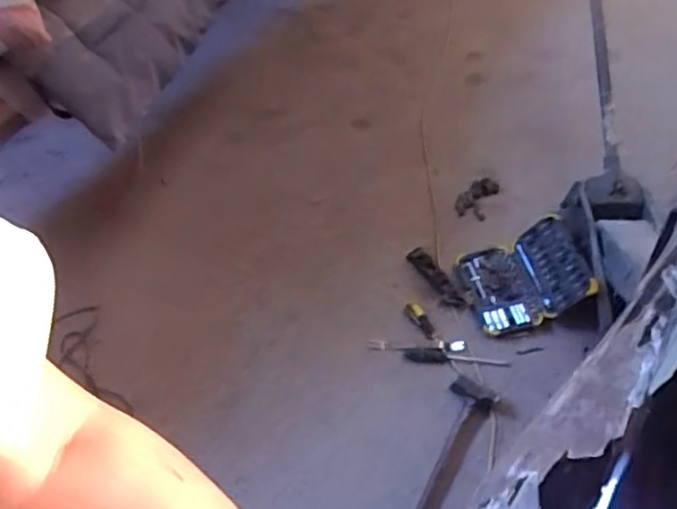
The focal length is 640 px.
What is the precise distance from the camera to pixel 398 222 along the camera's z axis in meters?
1.859

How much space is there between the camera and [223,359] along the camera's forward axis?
1.642 m

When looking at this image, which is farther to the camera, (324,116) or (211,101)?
(324,116)

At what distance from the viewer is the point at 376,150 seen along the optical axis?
210.1cm

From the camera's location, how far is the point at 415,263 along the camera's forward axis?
1.749 m

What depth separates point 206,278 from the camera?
170.4 centimetres

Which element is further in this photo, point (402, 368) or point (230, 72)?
point (230, 72)

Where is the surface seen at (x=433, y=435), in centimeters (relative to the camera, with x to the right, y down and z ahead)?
(22.3, 42.5, 149.0)

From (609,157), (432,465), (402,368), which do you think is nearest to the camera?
(432,465)

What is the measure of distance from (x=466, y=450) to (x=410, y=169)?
0.960m

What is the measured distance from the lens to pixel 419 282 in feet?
5.657

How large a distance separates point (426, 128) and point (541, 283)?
0.702m

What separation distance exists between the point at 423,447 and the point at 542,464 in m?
1.016

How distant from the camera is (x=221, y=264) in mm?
1730

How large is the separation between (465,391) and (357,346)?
292 millimetres

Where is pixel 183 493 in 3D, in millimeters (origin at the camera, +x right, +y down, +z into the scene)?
(-84, 129, 345)

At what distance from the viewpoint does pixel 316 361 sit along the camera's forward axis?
5.401 feet

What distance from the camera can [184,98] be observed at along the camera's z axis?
6.336 feet

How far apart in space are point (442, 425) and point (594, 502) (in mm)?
1094

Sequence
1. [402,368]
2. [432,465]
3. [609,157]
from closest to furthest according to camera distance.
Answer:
[432,465], [402,368], [609,157]

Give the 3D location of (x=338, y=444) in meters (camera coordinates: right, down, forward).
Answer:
(-0.001, 0.457, 1.536)

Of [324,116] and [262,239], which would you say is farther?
[324,116]

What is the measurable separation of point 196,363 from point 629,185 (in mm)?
1266
